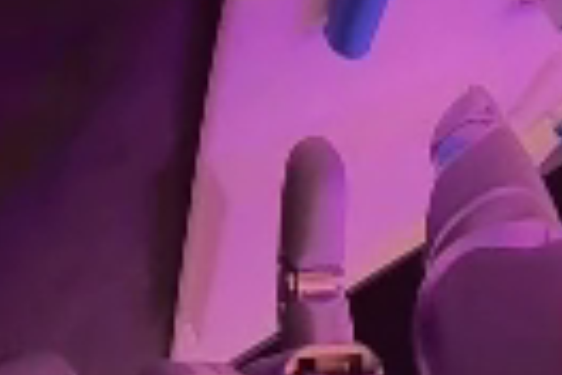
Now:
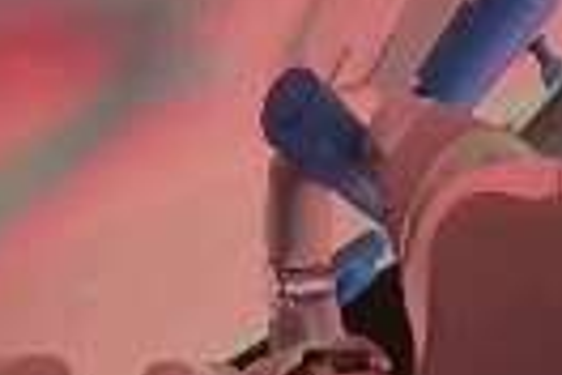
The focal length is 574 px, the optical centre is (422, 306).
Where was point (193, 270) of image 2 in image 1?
[374, 168]
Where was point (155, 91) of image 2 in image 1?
out of view
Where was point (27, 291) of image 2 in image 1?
[261, 165]
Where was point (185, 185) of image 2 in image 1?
[393, 79]
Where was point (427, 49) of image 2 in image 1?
out of view
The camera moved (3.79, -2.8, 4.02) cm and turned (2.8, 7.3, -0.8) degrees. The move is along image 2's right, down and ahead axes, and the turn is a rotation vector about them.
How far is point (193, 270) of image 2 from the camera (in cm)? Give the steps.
In image 1: (374, 168)
Lens distortion: too large to triangulate
Depth by eye ≈ 22.6 cm
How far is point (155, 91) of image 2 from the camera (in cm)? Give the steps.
In image 1: out of view, so can't triangulate
Depth by eye ≈ 12.7 cm
